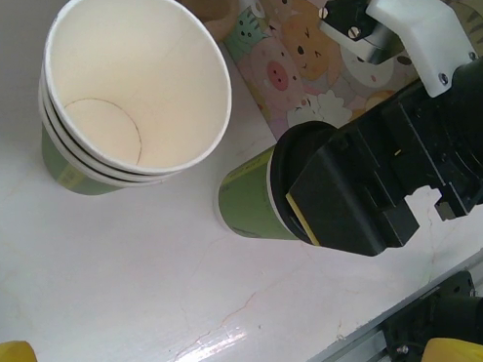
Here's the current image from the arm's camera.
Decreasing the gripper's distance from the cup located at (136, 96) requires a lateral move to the left.
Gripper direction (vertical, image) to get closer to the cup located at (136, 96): up.
